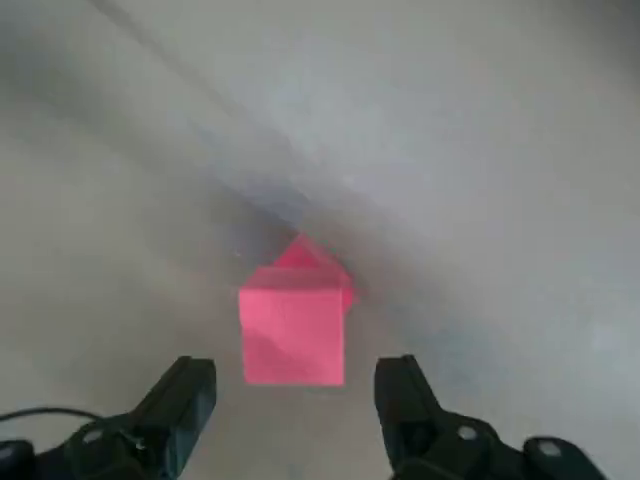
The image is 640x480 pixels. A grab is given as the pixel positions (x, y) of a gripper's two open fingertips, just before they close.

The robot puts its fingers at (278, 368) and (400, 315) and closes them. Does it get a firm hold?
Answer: No

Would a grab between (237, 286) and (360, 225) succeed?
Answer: No

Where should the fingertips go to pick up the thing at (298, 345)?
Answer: [[235, 312], [358, 312]]

